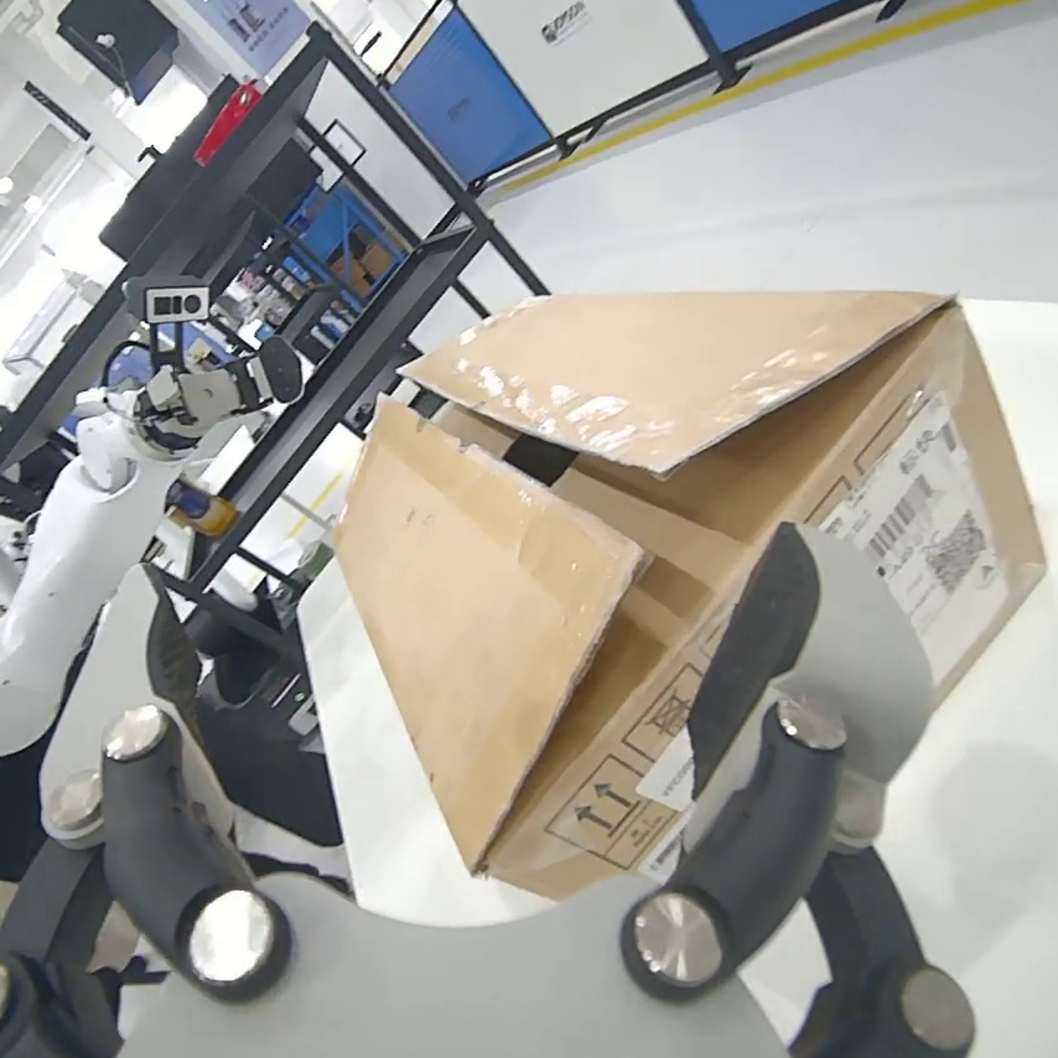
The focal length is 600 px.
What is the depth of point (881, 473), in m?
0.198
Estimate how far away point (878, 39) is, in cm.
192.6
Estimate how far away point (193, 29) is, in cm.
294.4
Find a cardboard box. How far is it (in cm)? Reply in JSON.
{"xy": [543, 628], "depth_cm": 20.0}
